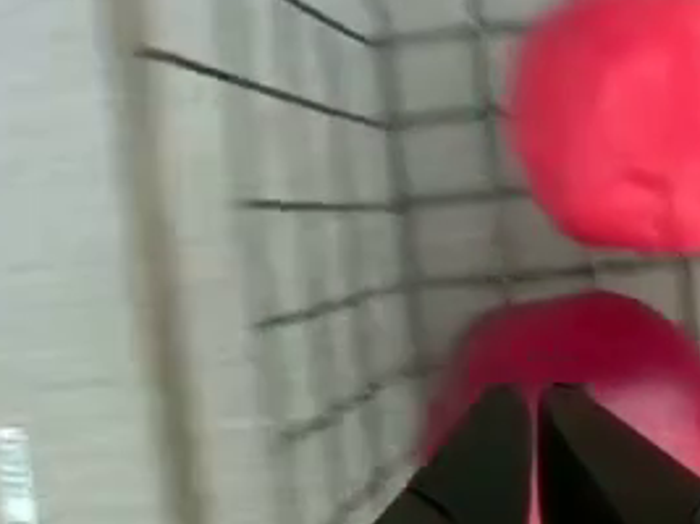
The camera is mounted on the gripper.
For my depth test, please say which of the basket seen at (260, 339) and the spot at (693, 373) is the farther object.
a: the basket seen at (260, 339) b: the spot at (693, 373)
a: the basket seen at (260, 339)
From the viewpoint of this shot, is the spot at (58, 344) under 0.7 metres away?
a: Yes b: No
a: Yes
what is distance of the spot at (106, 276) to the camera
a: 0.576 metres b: 0.285 metres
b: 0.285 metres
